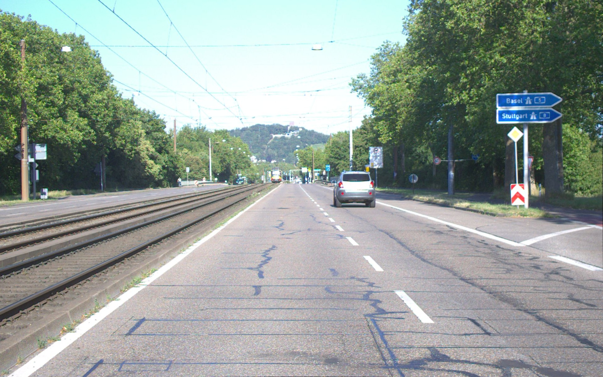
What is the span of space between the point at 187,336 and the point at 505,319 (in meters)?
3.52

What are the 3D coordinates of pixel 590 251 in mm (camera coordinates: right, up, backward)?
(5863, -1338, -21674)

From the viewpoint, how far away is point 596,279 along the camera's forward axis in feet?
52.5

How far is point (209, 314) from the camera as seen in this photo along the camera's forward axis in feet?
38.3

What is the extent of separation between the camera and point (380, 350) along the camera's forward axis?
9.44 metres

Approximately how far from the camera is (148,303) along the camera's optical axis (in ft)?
41.7

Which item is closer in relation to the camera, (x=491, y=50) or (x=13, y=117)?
(x=491, y=50)

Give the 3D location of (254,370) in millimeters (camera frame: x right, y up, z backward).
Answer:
(-351, -1442, -8400)

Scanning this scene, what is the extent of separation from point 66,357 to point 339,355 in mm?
2287

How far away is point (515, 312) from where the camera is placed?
12.0 meters

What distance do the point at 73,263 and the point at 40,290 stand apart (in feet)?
15.6

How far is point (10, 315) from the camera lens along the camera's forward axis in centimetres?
1195

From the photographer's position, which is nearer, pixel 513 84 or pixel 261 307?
pixel 261 307

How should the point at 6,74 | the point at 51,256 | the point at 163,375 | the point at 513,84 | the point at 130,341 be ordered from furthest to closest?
1. the point at 6,74
2. the point at 513,84
3. the point at 51,256
4. the point at 130,341
5. the point at 163,375

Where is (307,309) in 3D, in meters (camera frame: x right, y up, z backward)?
(0.10, -1.40, -12.15)

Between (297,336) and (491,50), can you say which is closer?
(297,336)

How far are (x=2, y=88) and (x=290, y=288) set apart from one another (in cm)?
6017

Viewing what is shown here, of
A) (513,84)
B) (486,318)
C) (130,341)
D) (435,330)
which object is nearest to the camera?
(130,341)

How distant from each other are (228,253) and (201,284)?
5.53m

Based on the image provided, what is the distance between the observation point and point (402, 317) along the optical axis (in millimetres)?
11469

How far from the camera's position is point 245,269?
681 inches

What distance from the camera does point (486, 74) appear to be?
53.7m

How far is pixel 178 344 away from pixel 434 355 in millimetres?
2334
